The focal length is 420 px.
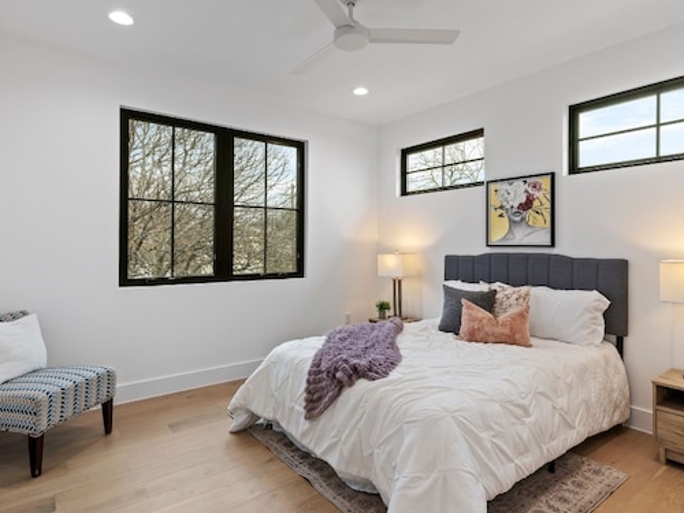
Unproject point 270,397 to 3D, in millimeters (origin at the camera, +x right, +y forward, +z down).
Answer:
(-471, 2777, 926)

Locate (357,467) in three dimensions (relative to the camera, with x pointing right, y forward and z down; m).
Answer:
(0.08, 2.06, 1.03)

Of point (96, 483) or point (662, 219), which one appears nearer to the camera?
point (96, 483)

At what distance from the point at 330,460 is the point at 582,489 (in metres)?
1.34

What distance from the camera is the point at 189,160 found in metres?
3.85

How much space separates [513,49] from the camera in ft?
10.4

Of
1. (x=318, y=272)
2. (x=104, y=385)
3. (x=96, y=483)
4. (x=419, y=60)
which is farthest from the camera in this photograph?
(x=318, y=272)

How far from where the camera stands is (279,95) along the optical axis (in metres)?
4.12

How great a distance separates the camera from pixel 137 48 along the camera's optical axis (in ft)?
10.4

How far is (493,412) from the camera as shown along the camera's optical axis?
6.40ft

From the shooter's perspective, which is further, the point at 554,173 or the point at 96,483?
the point at 554,173

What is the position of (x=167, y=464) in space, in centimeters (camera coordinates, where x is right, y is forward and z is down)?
(-104, 251, 124)

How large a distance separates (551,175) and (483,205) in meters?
0.67

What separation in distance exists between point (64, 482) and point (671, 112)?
4.41m

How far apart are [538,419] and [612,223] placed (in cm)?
175

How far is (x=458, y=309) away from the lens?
3.36 m

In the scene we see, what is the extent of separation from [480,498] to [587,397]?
1.29 meters

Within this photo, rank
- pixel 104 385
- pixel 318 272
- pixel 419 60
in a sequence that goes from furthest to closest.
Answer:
1. pixel 318 272
2. pixel 419 60
3. pixel 104 385

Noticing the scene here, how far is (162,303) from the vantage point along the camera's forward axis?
12.0ft

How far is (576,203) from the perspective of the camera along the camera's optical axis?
3.32m

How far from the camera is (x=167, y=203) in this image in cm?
372

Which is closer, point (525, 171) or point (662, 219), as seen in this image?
point (662, 219)

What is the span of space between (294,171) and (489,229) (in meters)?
2.09
